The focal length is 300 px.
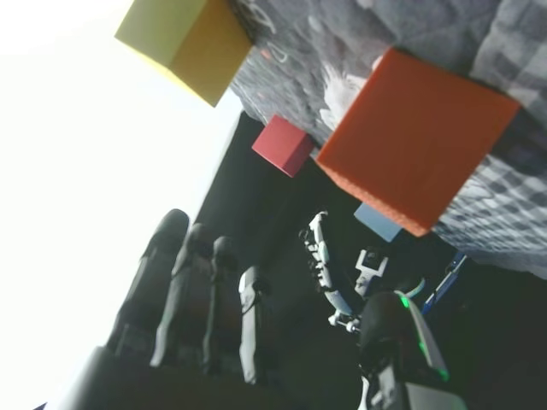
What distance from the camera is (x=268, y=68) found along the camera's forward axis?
221 millimetres

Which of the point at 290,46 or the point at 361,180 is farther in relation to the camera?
the point at 290,46

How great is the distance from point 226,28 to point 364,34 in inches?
4.07

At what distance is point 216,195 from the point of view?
28.54 inches

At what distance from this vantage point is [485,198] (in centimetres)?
18.3

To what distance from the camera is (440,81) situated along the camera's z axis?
0.325 feet

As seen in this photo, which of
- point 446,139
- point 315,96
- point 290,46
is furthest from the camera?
point 315,96

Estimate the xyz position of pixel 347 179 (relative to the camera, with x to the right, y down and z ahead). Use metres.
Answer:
(0.025, -0.020, 0.112)

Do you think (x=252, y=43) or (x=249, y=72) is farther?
(x=249, y=72)

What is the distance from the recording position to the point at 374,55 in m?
0.116

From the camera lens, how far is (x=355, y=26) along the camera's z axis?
4.18 inches

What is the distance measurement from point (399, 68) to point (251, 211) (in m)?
0.604

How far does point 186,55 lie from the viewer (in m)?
0.164

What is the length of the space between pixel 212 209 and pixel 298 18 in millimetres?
625

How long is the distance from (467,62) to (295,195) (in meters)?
0.578

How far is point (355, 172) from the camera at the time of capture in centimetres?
11.0

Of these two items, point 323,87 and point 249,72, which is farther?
point 249,72

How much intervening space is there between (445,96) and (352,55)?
0.159 ft

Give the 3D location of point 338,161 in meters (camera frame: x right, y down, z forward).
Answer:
(0.022, -0.027, 0.111)

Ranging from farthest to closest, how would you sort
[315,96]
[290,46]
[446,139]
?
[315,96] > [290,46] > [446,139]

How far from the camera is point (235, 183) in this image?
71.3 centimetres

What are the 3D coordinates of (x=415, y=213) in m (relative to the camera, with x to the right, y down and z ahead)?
(0.048, -0.007, 0.104)

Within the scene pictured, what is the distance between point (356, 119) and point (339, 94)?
0.081 m
